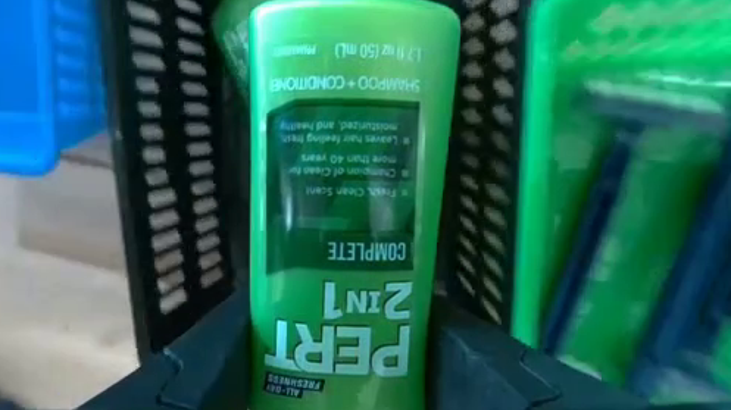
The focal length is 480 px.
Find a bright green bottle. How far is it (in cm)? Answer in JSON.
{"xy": [340, 193], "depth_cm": 7.4}
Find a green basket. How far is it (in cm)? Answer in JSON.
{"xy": [649, 193], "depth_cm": 15.6}
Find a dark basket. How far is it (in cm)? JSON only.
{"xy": [156, 165], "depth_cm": 14.9}
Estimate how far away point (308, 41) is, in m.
0.072
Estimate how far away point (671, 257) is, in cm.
15.8
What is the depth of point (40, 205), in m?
0.206
